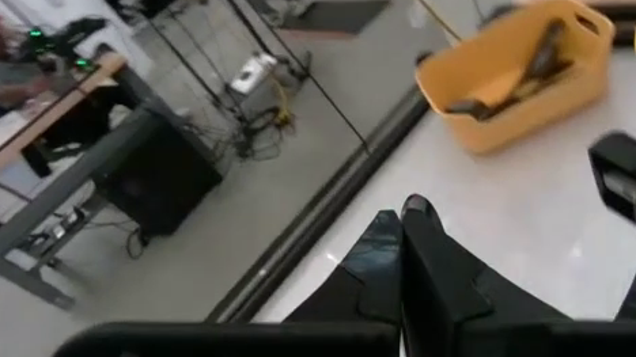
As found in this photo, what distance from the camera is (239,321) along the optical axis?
53.6 cm

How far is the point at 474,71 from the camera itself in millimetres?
554

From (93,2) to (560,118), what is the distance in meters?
4.575

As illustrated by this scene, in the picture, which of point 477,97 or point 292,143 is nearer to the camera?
point 477,97

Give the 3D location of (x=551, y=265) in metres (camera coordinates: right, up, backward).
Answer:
(0.210, -0.078, -0.384)

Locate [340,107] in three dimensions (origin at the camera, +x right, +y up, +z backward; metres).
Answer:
(0.134, 0.412, -2.547)

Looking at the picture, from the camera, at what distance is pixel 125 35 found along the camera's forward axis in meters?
4.111

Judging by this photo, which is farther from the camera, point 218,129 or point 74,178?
point 218,129

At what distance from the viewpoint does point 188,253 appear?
7.710 ft

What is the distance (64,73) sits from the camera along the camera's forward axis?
8.475 ft

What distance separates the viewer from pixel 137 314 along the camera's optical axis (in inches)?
86.97

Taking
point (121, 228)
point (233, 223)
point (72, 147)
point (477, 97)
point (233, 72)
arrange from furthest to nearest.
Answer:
point (233, 72) > point (121, 228) > point (72, 147) > point (233, 223) > point (477, 97)

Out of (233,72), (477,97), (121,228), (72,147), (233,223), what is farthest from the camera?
(233,72)

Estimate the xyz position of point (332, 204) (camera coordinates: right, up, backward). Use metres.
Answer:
(0.020, -0.034, -0.589)

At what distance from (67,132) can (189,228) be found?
879 mm

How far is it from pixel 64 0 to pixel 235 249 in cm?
323.4

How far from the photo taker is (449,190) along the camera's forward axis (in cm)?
50.8

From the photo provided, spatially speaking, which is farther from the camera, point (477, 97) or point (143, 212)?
point (143, 212)

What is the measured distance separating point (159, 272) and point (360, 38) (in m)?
1.974

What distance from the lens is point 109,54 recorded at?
2530 millimetres

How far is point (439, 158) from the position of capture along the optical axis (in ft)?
1.814

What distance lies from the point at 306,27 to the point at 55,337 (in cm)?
279.0

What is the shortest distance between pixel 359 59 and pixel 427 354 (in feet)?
9.526
